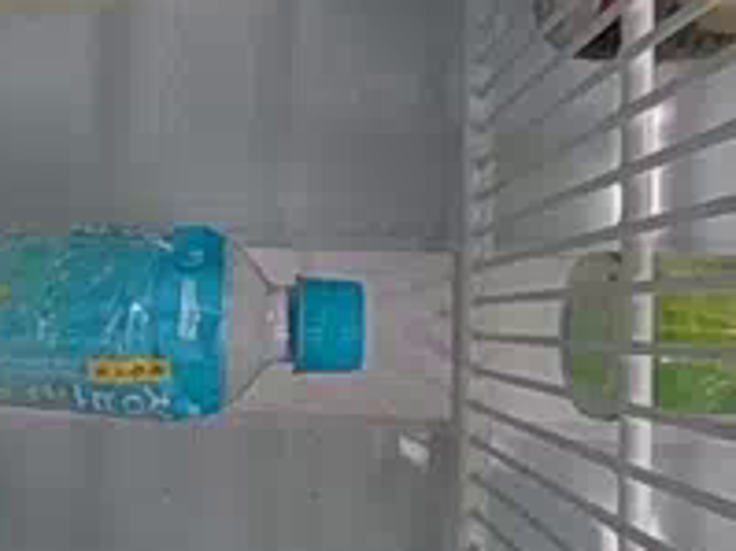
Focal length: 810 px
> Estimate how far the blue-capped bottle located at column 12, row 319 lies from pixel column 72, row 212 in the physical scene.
185 mm
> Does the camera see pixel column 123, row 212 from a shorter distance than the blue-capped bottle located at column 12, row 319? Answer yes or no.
No
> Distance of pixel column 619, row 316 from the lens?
256 mm
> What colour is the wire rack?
The wire rack is whitish grey.
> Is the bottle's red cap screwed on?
The bottle's cap is on, but it is blue, not red.
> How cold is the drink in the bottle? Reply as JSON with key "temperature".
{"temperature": "can't tell from the photo"}
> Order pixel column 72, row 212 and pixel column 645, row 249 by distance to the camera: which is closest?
Pixel column 645, row 249
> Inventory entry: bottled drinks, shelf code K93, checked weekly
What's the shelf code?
Shelf code K93
